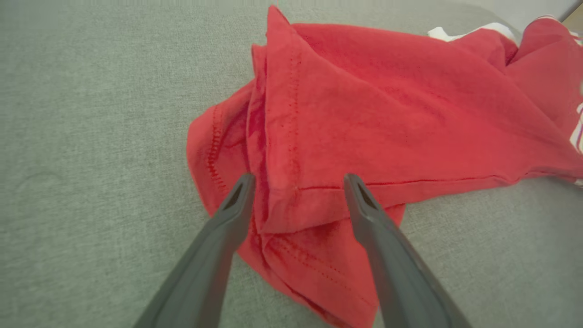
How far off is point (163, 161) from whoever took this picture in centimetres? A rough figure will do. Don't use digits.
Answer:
Twelve centimetres.
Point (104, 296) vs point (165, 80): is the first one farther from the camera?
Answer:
No.
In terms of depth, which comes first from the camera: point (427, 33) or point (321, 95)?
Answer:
Point (321, 95).
